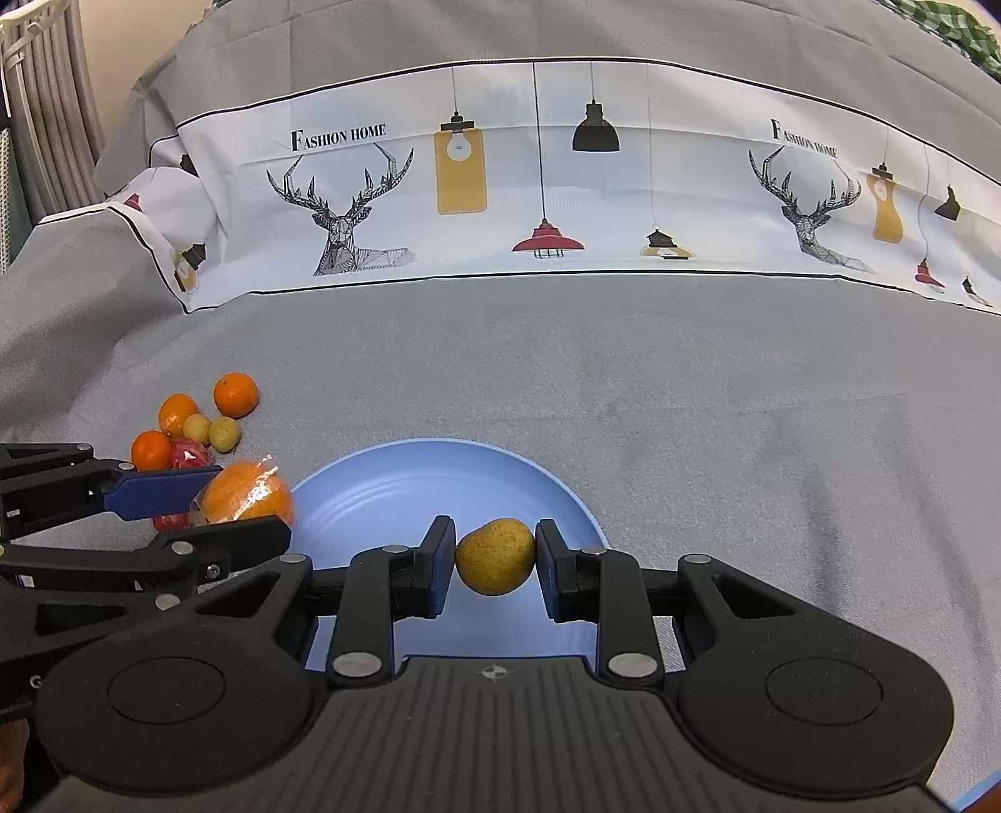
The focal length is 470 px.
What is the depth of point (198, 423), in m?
0.311
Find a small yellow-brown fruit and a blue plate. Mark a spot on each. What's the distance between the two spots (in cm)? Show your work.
Small yellow-brown fruit: at (496, 555), depth ≈ 12.8 cm
Blue plate: at (401, 494), depth ≈ 27.6 cm
Gap across the image ≈ 5.8 cm
Depth gap = 27.6 − 12.8 = 14.8 cm
Distance = √(gap across the image² + depth gap²) = √(5.8² + 14.8²) = 15.9 cm
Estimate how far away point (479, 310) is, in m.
0.427
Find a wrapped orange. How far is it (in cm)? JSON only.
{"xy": [251, 498], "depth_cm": 15.7}
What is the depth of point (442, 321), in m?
0.417
